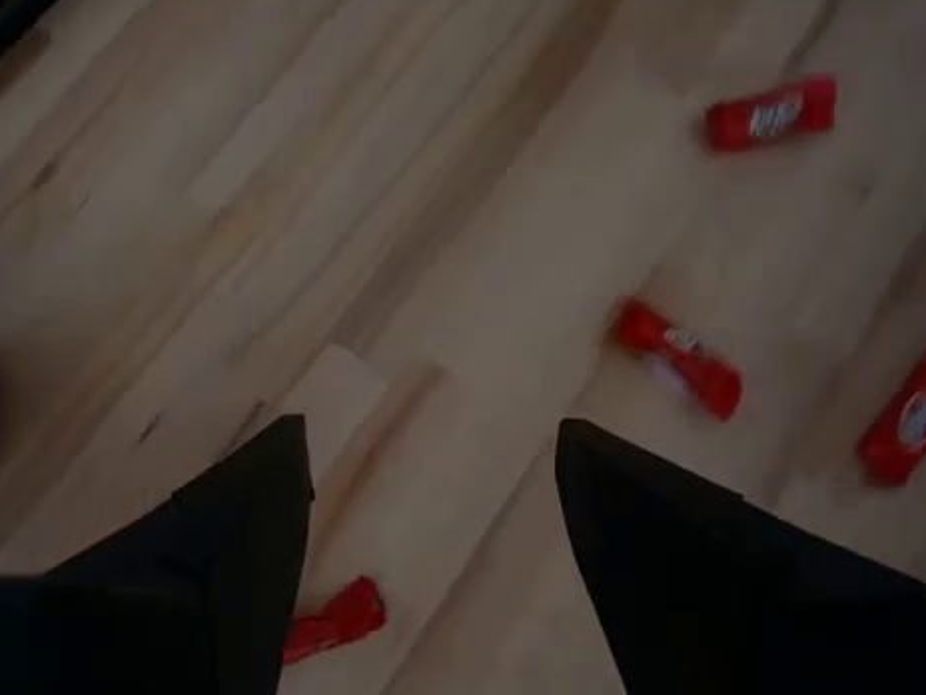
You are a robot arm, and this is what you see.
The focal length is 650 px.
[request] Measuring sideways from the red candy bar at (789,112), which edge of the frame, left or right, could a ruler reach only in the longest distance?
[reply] left
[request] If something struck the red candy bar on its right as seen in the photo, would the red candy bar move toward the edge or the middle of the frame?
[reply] the middle
